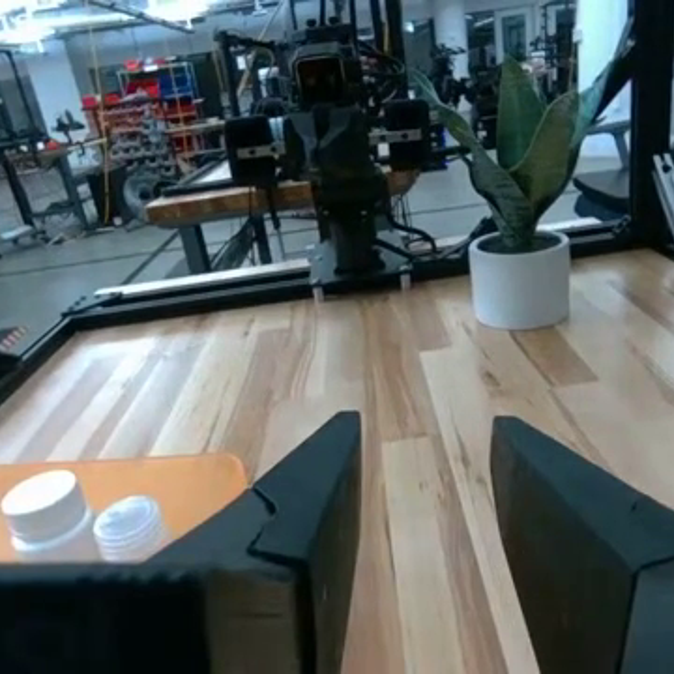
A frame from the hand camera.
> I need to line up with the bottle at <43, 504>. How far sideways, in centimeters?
Left by 18.3 cm.
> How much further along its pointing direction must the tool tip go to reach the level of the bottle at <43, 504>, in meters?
~0.166 m.
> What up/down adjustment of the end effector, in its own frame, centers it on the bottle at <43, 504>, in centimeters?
Down by 12.9 cm.
